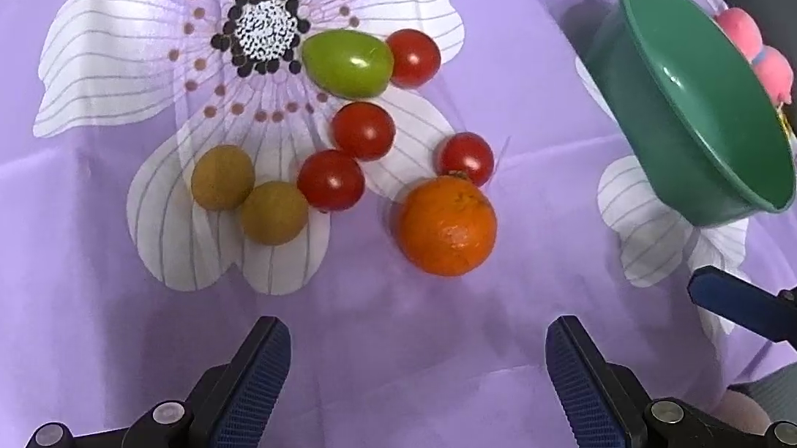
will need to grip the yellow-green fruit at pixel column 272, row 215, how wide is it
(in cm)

Approximately 2.4 centimeters.

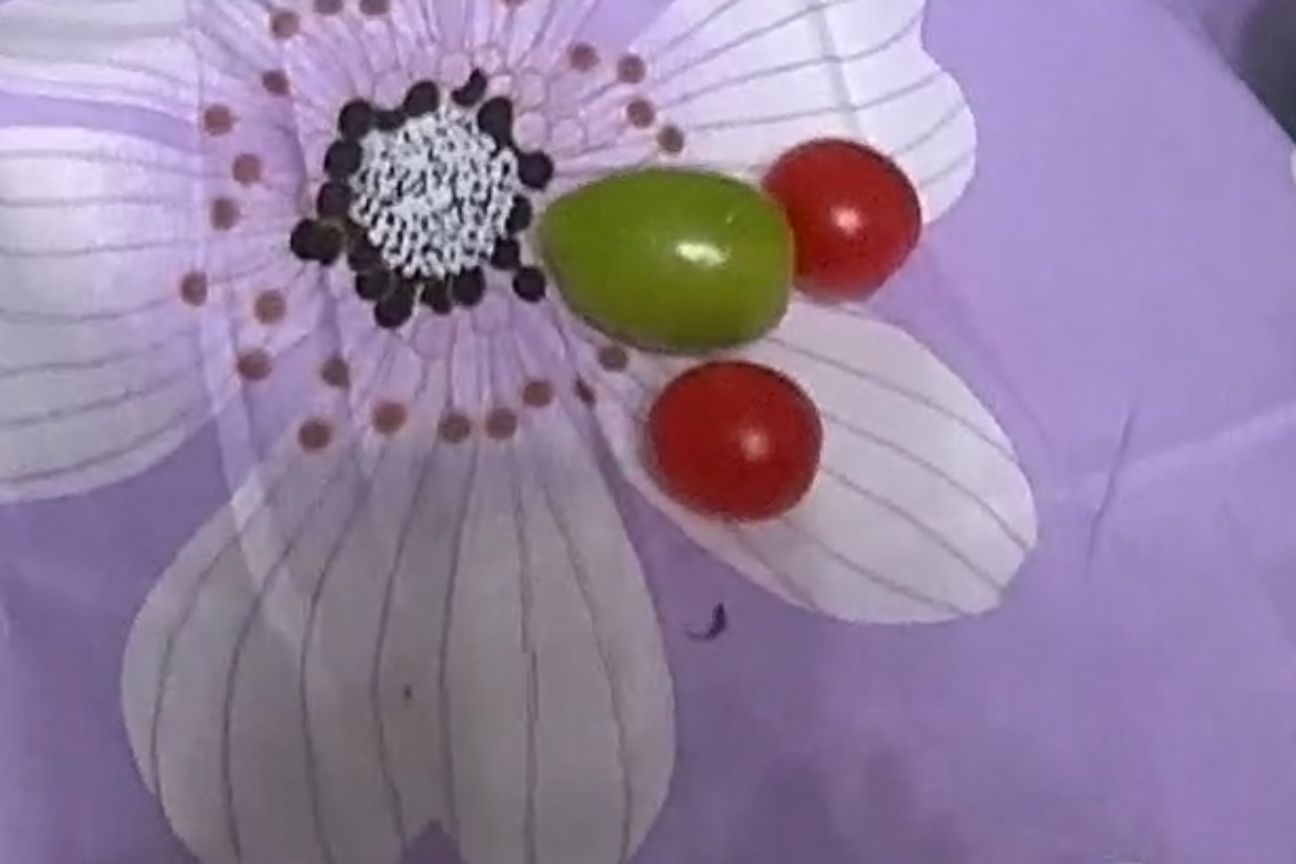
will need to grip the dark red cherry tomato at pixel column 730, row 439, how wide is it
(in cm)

Approximately 2.9 centimeters.

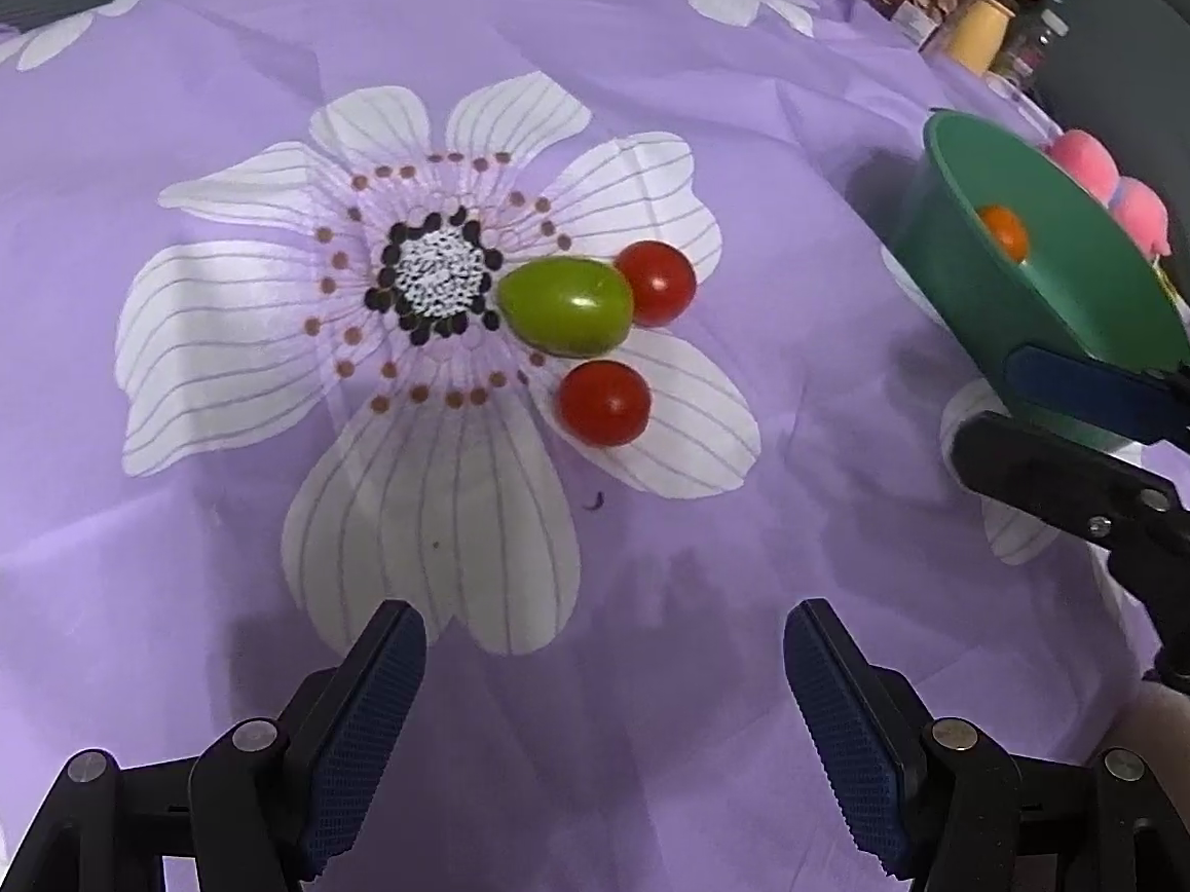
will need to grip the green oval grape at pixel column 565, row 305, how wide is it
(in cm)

Approximately 4.4 centimeters.

